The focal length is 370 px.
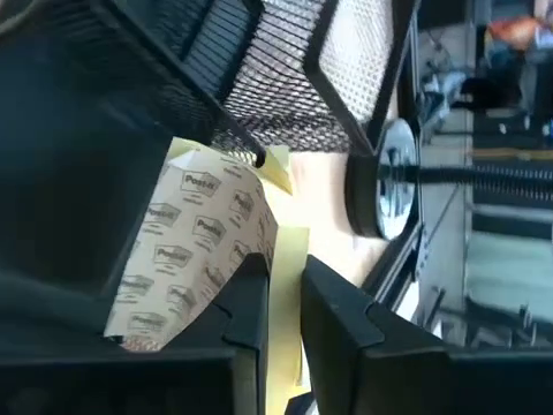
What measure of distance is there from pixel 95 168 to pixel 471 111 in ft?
11.023

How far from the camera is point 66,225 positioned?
0.480 ft

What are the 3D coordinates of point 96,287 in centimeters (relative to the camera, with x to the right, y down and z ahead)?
(-8.0, 3.5, 16.1)

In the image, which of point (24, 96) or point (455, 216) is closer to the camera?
point (24, 96)

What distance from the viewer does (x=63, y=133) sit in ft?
0.464

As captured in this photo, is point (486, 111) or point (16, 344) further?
point (486, 111)

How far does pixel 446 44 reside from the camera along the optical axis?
285.2cm

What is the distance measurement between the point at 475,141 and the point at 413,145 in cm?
312.0

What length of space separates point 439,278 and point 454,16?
283.8 centimetres

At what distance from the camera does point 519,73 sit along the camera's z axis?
2720 millimetres

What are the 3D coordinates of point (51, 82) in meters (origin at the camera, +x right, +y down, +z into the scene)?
(-0.085, -0.047, 0.135)

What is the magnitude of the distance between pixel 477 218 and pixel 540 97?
1867mm

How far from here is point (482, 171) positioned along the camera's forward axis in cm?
38.2

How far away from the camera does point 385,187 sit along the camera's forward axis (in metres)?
0.362

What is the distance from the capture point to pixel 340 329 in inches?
2.72

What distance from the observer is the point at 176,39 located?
181 millimetres

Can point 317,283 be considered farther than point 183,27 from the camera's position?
No
